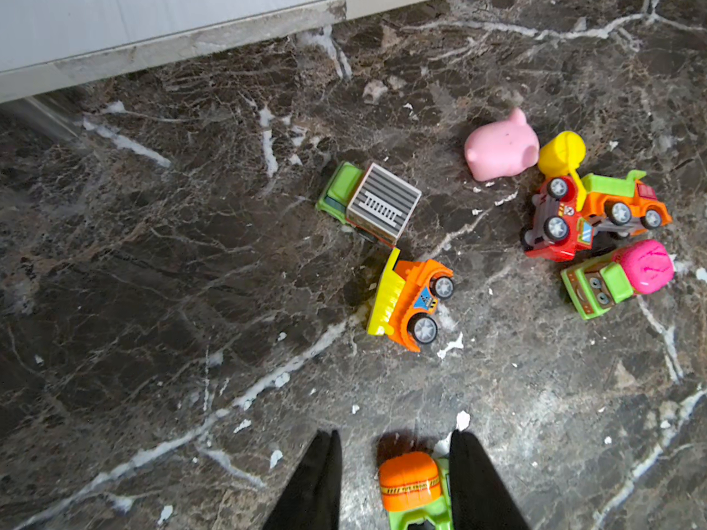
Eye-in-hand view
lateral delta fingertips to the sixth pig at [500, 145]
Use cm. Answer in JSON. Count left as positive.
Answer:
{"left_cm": -5.9}
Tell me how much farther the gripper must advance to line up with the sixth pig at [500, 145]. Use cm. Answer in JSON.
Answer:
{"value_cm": 14.7}
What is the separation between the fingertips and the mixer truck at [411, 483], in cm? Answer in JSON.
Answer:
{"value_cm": 10.2}
